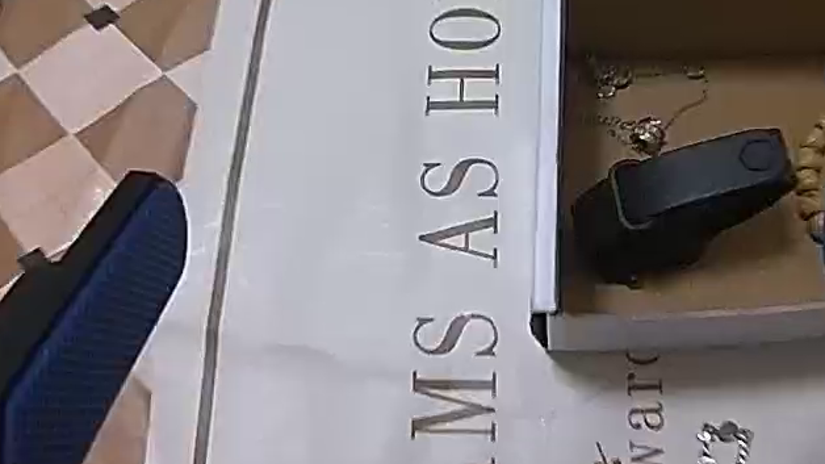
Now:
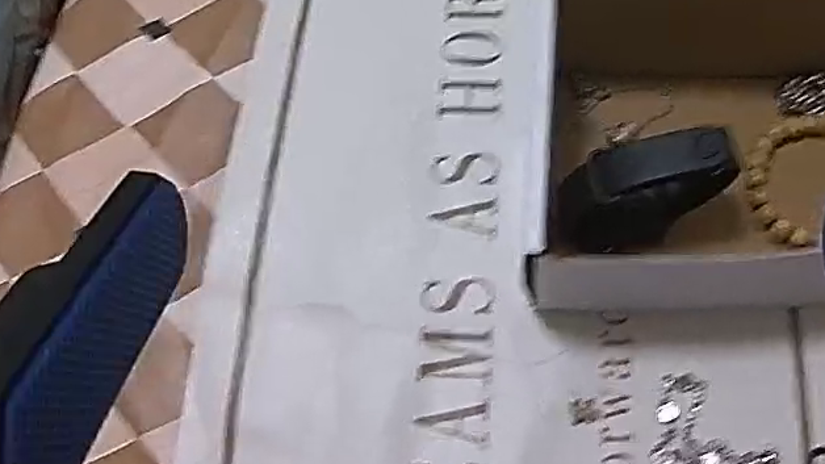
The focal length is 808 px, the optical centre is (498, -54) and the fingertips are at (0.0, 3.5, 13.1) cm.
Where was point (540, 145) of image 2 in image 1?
[549, 154]
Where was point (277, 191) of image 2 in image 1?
[239, 211]
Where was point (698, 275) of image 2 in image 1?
[745, 321]
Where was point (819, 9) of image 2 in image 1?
out of view
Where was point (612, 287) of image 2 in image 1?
[641, 332]
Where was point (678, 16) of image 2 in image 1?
out of view
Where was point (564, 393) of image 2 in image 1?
[585, 450]
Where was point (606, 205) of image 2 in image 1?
[633, 232]
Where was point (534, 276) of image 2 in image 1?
[545, 324]
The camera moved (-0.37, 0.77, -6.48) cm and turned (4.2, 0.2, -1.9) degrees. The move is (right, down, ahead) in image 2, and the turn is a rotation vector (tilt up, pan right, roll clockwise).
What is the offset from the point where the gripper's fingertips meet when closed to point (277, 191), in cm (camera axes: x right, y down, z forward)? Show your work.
In image 1: (239, 211)
Lens distortion: large, but it mostly cancels out here
Corrected for the turn = (239, 211) rotated by (-4.2, -0.2, 1.9) degrees = (219, 270)
Disparity in y = 270 − 191 = 79 px
Pixels from centre = 270 − (-54) = 324 px
Depth = (focal length × move down − pixels from centre × move ahead) / disparity = (808 × 0.77 − 324 × (-6.48)) / 79 = (622.16 − (-2099.52)) / 79 = 2721.68 / 79 = 34.5 cm
Right of the camera ≈ -10.0 cm
Down from the camera ≈ 11.0 cm
From the fingertips = (right, down, depth) − fingertips = (-10.0, 11.0, 34.5) − (0.0, 3.5, 13.1) = (-10.0, 7.5, 21.4) cm
If I closed now, would that point be between the fingertips? no
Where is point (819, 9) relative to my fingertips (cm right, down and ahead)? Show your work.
In image 1: out of view, so can't triangulate
Depth by eye ≈ 33.1 cm
Right of the camera ≈ 13.9 cm
Down from the camera ≈ 2.7 cm
From the fingertips = (right, down, depth) − fingertips = (13.9, 2.7, 33.1) − (0.0, 3.5, 13.1) = (13.9, -0.8, 20.0) cm
If I closed now, would that point be between the fingertips? no
